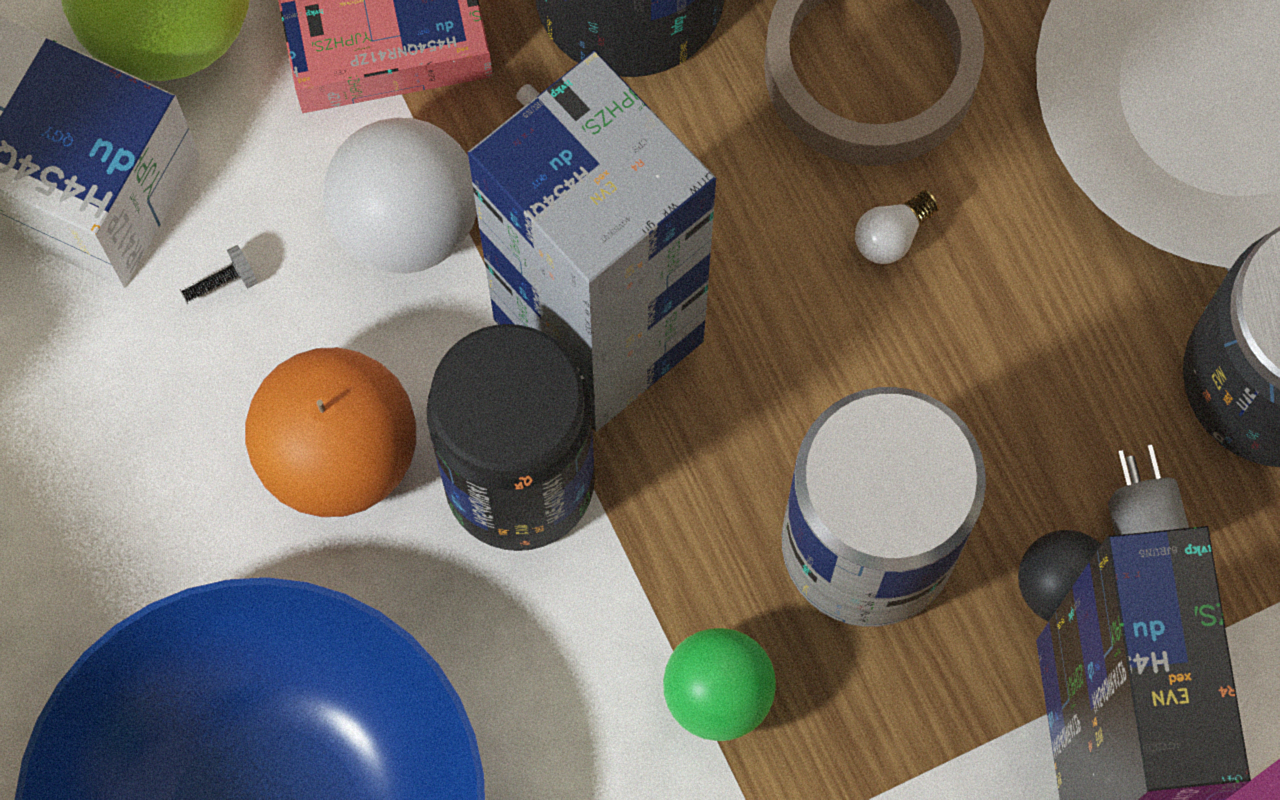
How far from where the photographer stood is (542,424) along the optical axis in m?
1.045

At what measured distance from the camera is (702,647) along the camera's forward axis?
1.105m

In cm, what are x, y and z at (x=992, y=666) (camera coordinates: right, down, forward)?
(14.8, 11.2, 114.6)

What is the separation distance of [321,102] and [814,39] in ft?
0.730

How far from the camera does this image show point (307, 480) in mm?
1112

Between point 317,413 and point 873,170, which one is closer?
point 317,413

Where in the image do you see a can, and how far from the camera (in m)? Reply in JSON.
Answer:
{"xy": [881, 505], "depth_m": 1.052}

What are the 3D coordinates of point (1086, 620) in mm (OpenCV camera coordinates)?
(168, 83, 1031)

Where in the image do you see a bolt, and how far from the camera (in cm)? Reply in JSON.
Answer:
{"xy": [223, 276], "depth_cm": 118.4}

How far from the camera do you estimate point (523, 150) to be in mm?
1004

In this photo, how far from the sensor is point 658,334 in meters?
1.120

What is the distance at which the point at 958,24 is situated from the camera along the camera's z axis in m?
1.205

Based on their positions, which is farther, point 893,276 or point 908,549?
point 893,276

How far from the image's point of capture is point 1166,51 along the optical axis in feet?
4.013

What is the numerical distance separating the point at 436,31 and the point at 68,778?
35.8cm

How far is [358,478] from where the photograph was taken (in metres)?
1.114

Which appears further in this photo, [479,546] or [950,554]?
[479,546]

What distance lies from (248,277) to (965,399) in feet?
1.031

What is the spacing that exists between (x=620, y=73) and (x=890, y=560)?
0.285 meters
